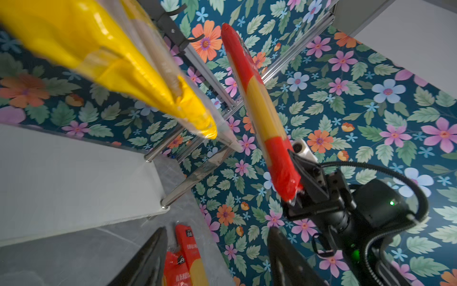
[request] Does the TCP fall short of the red pack seen at column 176, row 276 after 9 inches along its heading?
[reply] no
[request] In the wrist view, how should the gripper be shifted to sit in line with the red pack seen at column 176, row 276?
[reply] left 4.1 inches and down 14.7 inches
